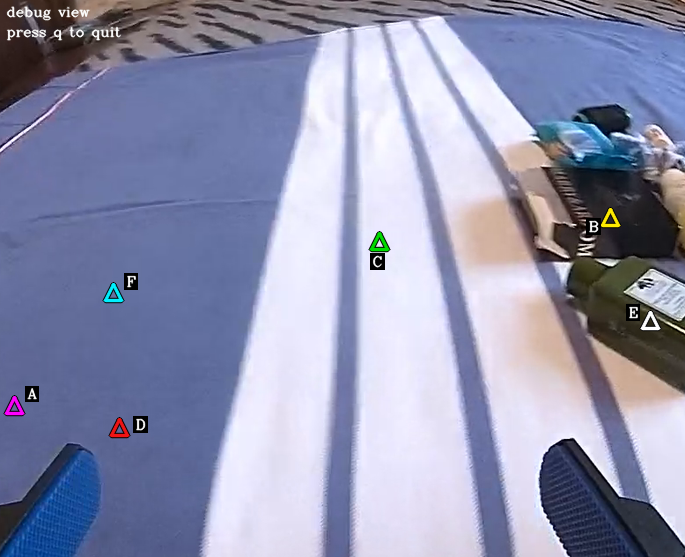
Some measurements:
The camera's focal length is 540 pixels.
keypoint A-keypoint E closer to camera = keypoint E
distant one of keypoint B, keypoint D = keypoint B
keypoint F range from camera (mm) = 304
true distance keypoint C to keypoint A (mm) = 222
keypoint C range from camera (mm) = 314
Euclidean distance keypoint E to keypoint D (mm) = 233
